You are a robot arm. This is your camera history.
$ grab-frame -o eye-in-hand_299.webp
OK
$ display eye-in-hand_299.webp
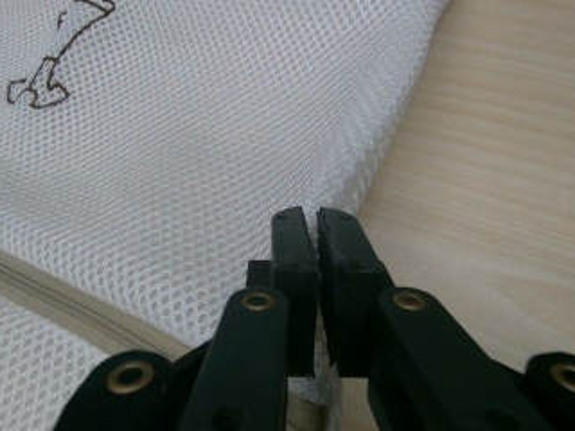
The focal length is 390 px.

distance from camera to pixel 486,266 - 15 cm
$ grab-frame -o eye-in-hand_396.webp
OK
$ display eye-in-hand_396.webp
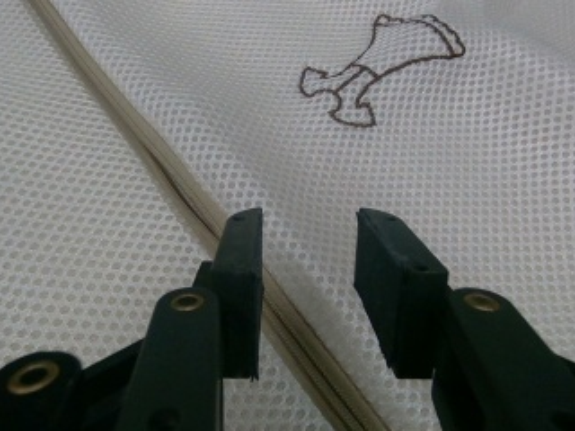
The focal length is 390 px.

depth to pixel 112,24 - 19 cm
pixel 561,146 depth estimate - 17 cm
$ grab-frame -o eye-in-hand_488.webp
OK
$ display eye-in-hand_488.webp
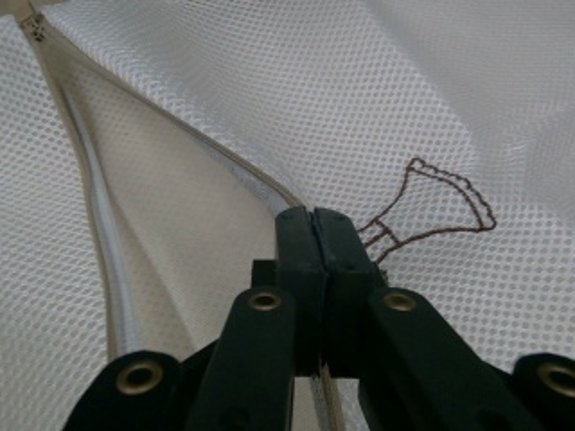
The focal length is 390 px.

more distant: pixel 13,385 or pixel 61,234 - pixel 61,234
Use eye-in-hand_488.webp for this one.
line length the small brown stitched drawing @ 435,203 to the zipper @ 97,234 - 15 cm
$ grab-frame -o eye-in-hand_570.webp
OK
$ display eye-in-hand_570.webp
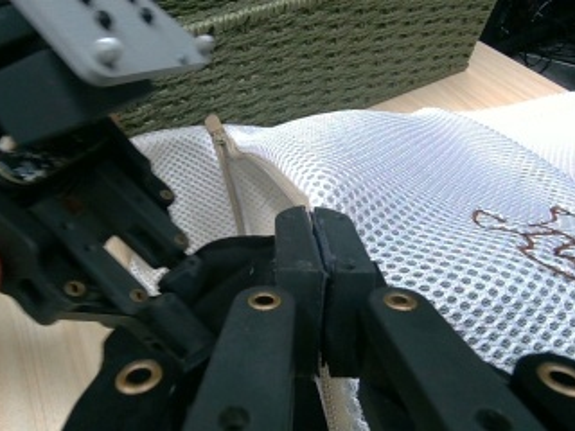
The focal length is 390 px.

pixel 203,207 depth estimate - 21 cm
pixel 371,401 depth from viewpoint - 7 cm
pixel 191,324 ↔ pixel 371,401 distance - 6 cm
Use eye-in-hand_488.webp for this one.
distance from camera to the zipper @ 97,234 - 17 cm
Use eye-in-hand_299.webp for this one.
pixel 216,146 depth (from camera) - 18 cm
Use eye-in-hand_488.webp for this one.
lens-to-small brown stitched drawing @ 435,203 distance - 18 cm
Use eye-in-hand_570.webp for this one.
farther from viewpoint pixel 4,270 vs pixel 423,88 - pixel 423,88
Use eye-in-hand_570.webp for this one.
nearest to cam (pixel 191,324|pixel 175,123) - pixel 191,324
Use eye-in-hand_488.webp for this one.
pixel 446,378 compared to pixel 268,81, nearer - pixel 446,378
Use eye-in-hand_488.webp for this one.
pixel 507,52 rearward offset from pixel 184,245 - 6 cm
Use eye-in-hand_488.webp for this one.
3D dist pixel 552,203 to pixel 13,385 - 23 cm
